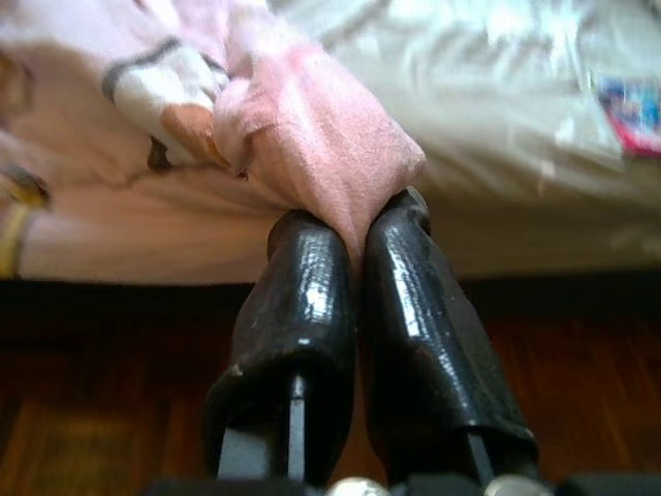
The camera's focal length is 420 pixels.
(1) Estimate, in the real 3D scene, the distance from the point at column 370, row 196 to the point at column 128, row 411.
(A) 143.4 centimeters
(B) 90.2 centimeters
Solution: (B)
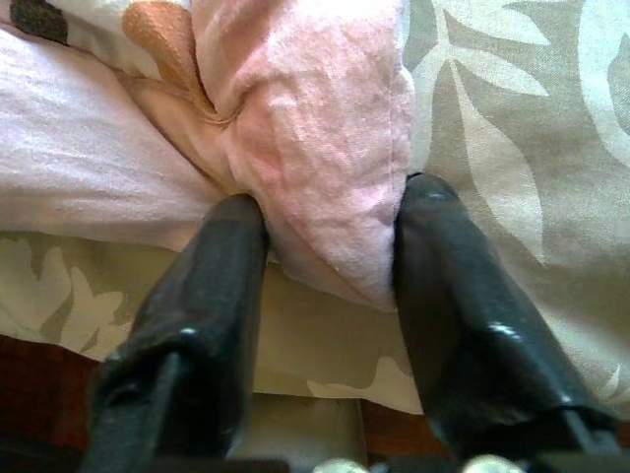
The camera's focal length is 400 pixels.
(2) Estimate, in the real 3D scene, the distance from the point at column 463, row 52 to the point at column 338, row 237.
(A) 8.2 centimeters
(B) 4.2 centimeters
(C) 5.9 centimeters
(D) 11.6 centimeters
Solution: (C)
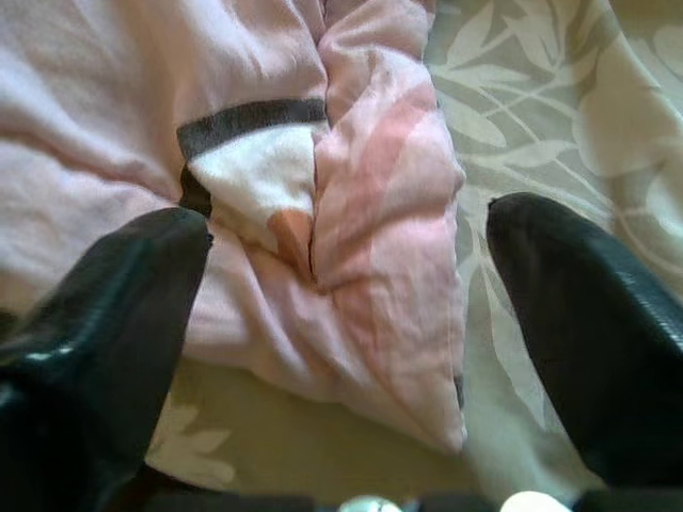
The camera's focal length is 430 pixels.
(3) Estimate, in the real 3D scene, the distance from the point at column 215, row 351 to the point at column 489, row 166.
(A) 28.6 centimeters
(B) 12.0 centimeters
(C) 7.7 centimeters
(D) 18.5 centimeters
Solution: (B)
